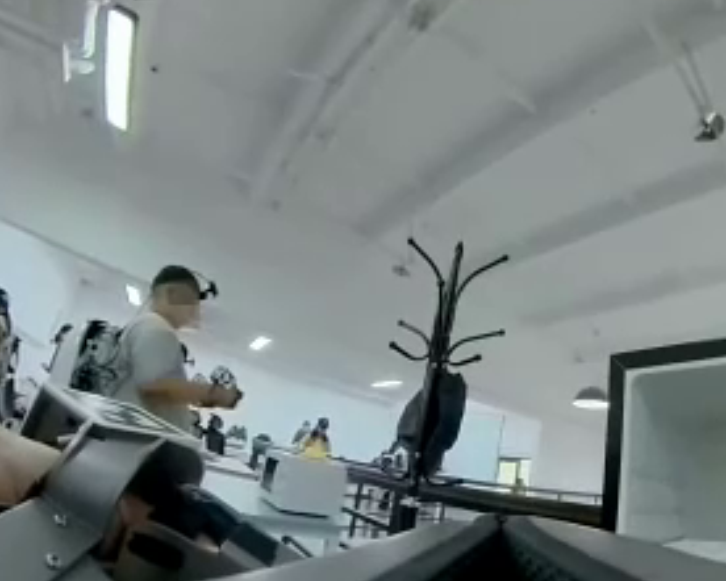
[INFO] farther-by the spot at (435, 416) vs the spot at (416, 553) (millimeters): 1227
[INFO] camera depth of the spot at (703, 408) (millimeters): 424
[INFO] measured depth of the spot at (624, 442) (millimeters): 446
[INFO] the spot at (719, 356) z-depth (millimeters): 341
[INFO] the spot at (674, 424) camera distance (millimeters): 475
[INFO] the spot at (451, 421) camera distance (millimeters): 1312
